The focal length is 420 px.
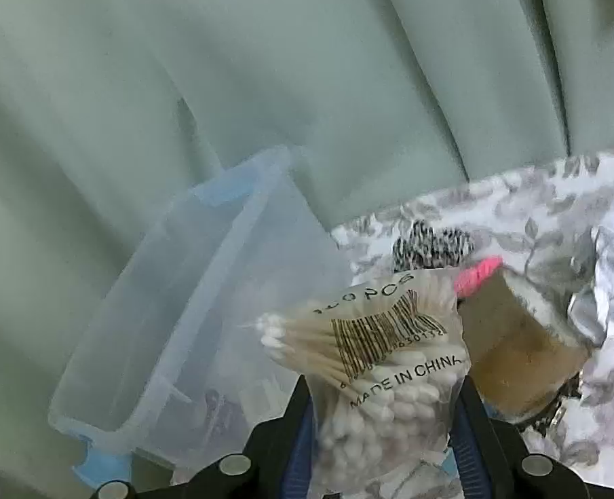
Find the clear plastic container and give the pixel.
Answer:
(183, 328)

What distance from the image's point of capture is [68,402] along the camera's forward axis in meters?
0.335

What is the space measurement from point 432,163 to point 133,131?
13.53 inches

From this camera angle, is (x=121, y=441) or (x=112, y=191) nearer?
(x=121, y=441)

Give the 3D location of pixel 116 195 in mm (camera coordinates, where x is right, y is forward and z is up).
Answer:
(-236, 475, 68)

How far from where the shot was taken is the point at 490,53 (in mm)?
300

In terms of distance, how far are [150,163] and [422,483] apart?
43.6cm

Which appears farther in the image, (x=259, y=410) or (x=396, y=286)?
(x=259, y=410)

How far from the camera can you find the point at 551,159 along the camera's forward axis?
368 millimetres

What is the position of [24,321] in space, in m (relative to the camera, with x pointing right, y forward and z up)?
(-0.345, 0.416, -0.078)

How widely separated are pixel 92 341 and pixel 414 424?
15.01 inches

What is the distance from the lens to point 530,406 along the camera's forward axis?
20.8 centimetres

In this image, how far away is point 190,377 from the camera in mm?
254

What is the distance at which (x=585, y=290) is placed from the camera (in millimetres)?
199

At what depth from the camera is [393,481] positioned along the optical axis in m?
0.263

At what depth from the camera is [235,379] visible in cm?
29.3

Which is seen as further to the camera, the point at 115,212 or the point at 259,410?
the point at 115,212

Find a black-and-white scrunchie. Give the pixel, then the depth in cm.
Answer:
(431, 243), 37.0 cm

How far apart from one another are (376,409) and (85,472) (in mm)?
292
